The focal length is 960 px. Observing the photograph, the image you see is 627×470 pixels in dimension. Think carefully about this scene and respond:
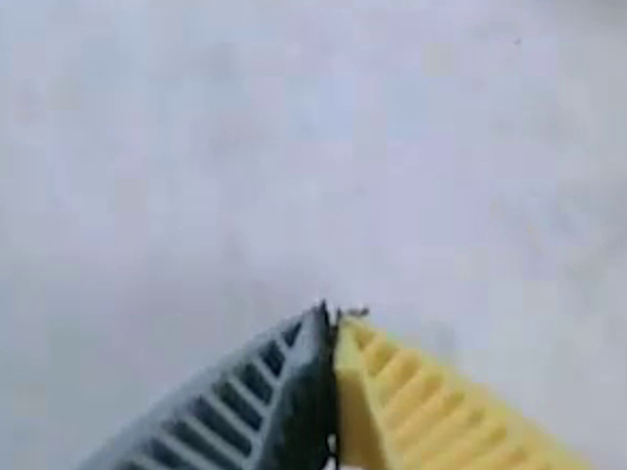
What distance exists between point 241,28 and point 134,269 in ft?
0.162

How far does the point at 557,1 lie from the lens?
0.175 metres

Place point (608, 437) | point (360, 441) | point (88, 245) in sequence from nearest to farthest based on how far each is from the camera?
point (360, 441), point (608, 437), point (88, 245)

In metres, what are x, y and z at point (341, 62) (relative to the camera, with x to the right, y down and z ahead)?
(0.005, -0.032, 0.177)

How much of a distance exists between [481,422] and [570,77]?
87 mm

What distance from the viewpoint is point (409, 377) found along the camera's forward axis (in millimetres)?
112

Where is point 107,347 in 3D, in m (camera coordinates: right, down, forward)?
(-0.035, 0.019, 0.169)

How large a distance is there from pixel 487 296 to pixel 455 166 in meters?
0.024

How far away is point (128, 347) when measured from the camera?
16.8cm

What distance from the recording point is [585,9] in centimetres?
17.3

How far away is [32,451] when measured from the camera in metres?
0.166

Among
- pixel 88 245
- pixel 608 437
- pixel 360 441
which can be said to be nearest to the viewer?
pixel 360 441

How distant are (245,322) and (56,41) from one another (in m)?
0.068

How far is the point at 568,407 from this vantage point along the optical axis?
15.5 cm

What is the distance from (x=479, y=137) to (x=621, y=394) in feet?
0.163

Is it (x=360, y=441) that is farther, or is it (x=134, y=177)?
(x=134, y=177)

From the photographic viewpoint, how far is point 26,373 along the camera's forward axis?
6.67 inches

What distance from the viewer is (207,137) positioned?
0.581 ft

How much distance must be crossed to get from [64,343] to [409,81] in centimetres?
7.6

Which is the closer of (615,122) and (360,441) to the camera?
(360,441)

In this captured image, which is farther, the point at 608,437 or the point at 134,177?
the point at 134,177

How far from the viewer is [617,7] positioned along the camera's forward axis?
0.566 ft

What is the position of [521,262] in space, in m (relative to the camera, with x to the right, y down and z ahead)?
(0.035, 0.005, 0.162)
